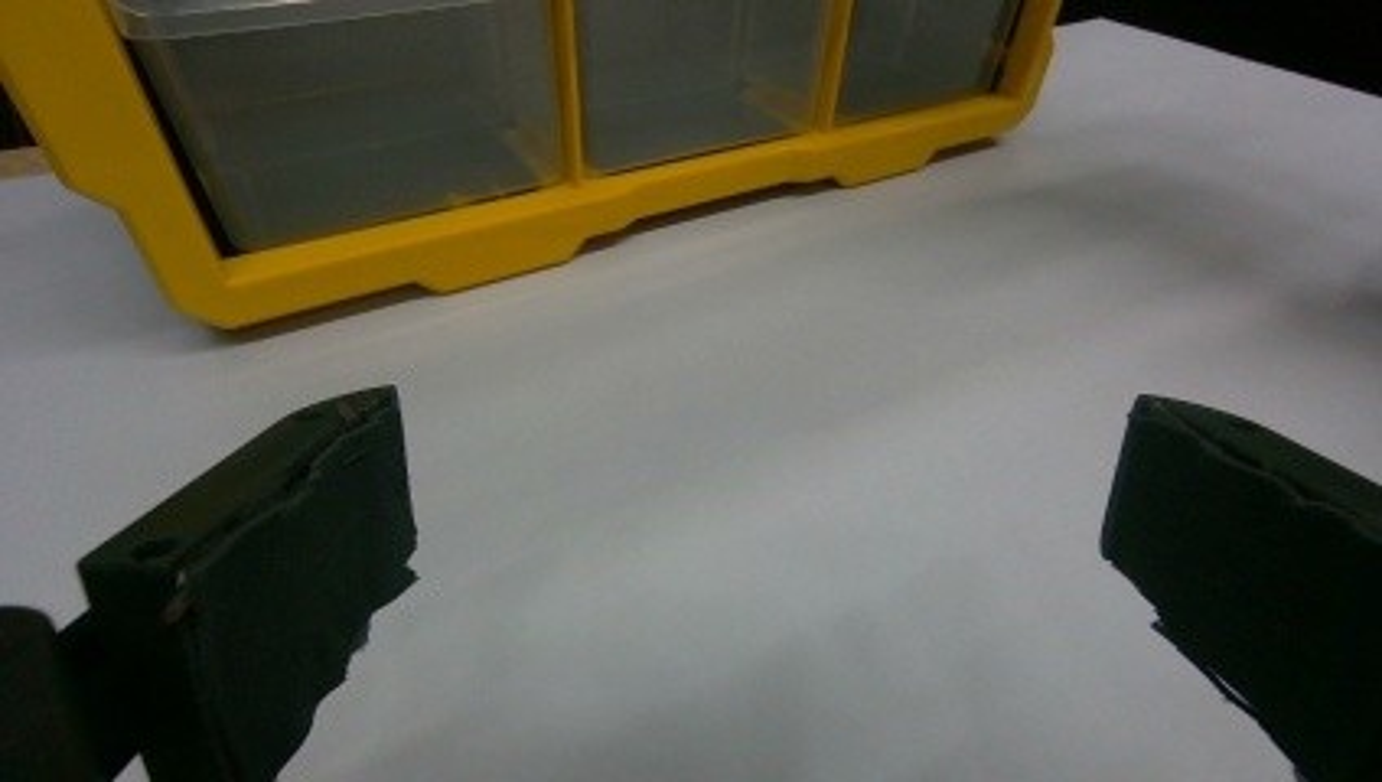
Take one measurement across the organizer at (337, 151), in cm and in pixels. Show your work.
Physical span: about 32.4 cm
Opposite edges: (53, 162), (920, 162)
Span in pixels = 920 - 53 = 867 px
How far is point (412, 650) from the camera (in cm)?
15.3
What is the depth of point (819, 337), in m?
0.244
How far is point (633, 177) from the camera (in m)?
0.276
